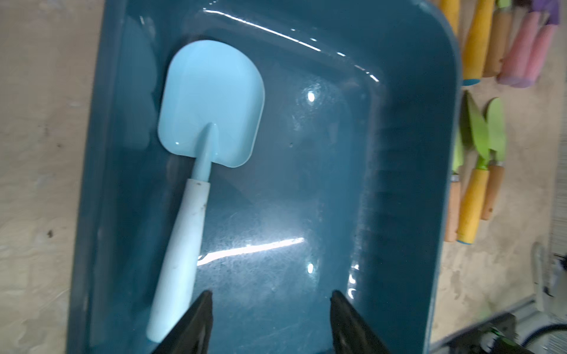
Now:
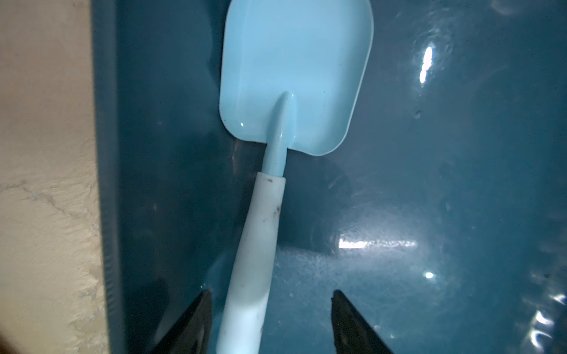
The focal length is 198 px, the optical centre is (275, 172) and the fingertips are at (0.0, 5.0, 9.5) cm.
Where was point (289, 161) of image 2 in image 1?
[211, 173]
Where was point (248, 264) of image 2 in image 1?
[180, 249]
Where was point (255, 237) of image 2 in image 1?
[186, 227]
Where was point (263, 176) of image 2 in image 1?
[193, 181]
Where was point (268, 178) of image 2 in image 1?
[197, 182]
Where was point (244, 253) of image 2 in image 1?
[176, 241]
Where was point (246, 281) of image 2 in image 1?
[177, 264]
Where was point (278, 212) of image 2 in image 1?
[204, 208]
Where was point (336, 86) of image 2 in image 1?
[242, 123]
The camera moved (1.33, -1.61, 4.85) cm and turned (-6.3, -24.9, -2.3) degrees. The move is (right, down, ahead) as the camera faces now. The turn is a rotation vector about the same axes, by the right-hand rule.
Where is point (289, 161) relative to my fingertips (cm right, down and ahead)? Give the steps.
In image 1: (211, 173)
Lens distortion: small
With the camera's turn undone = (211, 173) rotated by (6.3, 24.9, 2.3) degrees = (300, 150)
Parallax in x = 300 - 289 = 11 px
Pixels from centre = 300 - 275 = 25 px
Depth = (focal length * move right - pixels from centre * move ahead) / parallax = (198 * 1.33 - 25 * 4.85) / 11 = (263.34 - 121.25) / 11 = 142.09 / 11 = 12.9 cm
Right of the camera = (x - centre x) * depth / focal length = (289 - 275) * 12.9 / 198 = 0.9 cm
Down from the camera = (y - centre y) * depth / focal length = (161 - 172) * 12.9 / 198 = -0.7 cm
Offset = (right, down, depth) - fingertips = (0.9, -0.7, 12.9) - (0.0, 5.0, 9.5) = (0.9, -5.7, 3.4) cm
Between the fingers? no
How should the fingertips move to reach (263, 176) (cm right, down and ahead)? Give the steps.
In image 1: (193, 181)
Lens distortion: small
With the camera's turn undone = (193, 181) rotated by (6.3, 24.9, 2.3) degrees = (283, 158)
Parallax in x = 283 - 263 = 20 px
Pixels from centre = 283 - 275 = 8 px
Depth = (focal length * move right - pixels from centre * move ahead) / parallax = (198 * 1.33 - 8 * 4.85) / 20 = (263.34 - 38.8) / 20 = 224.54 / 20 = 11.2 cm
Right of the camera = (x - centre x) * depth / focal length = (263 - 275) * 11.2 / 198 = -0.7 cm
Down from the camera = (y - centre y) * depth / focal length = (176 - 172) * 11.2 / 198 = 0.2 cm
Offset = (right, down, depth) - fingertips = (-0.7, 0.2, 11.2) - (0.0, 5.0, 9.5) = (-0.7, -4.8, 1.7) cm
Between the fingers? no
